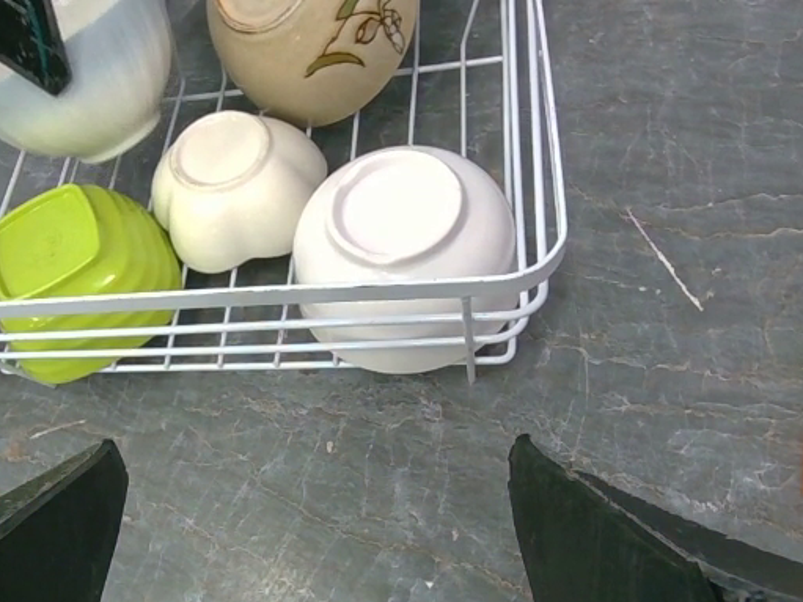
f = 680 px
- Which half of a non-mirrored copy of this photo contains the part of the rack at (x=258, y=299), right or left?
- left
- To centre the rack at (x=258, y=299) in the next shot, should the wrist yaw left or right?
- left
